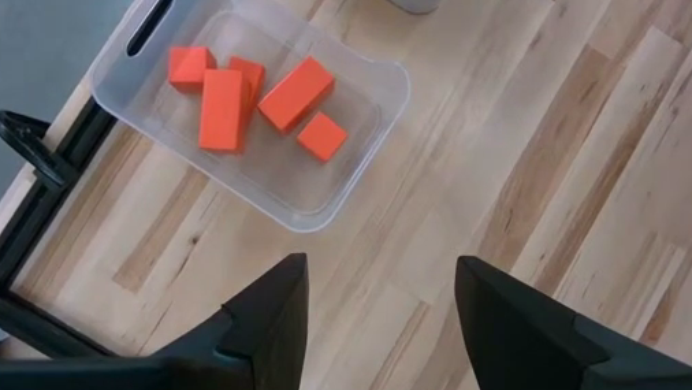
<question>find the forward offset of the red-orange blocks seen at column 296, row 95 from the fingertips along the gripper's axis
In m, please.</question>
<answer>0.266 metres</answer>
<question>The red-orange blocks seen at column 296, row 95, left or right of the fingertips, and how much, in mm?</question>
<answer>58 millimetres left</answer>
